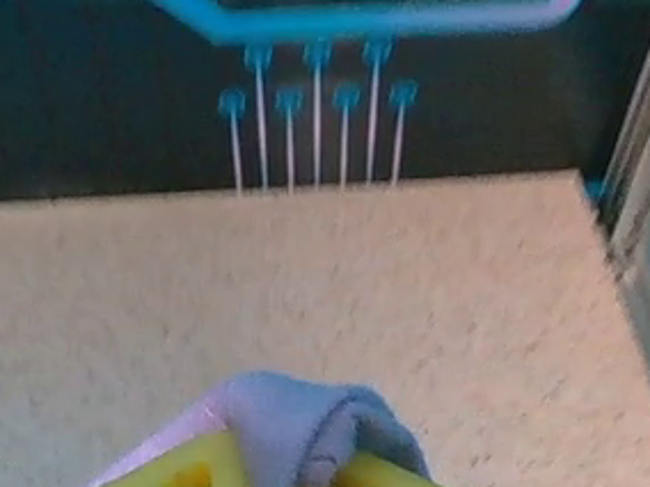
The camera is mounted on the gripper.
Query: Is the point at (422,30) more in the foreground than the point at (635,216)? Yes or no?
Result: yes
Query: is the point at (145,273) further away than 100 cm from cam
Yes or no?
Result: no
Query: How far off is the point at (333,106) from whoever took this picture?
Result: 57.8 cm
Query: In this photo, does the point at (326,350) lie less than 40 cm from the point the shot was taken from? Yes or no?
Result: no
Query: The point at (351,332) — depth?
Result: 56.7 cm
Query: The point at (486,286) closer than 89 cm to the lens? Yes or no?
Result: yes
